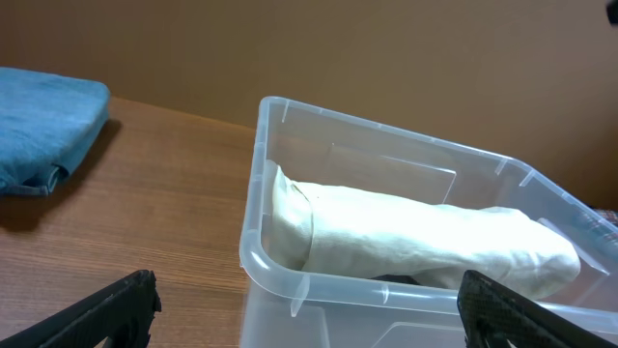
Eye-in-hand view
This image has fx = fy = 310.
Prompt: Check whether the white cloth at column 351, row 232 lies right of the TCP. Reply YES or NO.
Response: YES.

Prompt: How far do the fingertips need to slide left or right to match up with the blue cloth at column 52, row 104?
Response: Left by 32 cm.

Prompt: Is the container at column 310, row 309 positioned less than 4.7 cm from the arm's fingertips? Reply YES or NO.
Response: NO.

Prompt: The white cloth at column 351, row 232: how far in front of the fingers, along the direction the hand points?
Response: 14 cm.

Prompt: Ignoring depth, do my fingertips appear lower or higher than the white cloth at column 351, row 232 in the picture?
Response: Lower.

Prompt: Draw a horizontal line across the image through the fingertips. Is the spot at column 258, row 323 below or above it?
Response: Below.

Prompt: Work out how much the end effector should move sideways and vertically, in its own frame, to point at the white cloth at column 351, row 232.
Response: Right by 3 cm; down by 8 cm.

